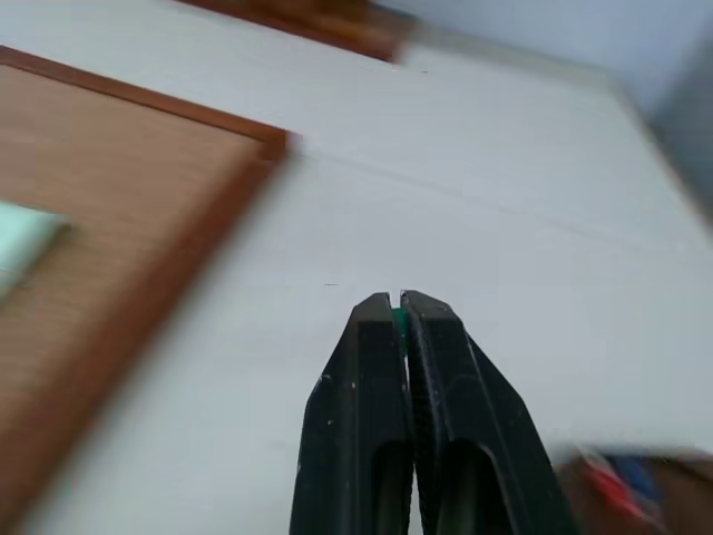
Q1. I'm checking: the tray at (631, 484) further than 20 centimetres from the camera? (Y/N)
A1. N

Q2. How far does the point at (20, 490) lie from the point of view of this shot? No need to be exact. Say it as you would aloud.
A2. eleven centimetres

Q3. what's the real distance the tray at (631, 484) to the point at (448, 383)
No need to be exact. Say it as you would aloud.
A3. twelve centimetres

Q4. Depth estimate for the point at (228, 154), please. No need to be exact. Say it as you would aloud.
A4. twenty-four centimetres

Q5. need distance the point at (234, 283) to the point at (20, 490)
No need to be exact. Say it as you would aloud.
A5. ten centimetres

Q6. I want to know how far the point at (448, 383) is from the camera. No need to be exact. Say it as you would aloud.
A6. seven centimetres

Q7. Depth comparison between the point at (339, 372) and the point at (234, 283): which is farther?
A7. the point at (234, 283)

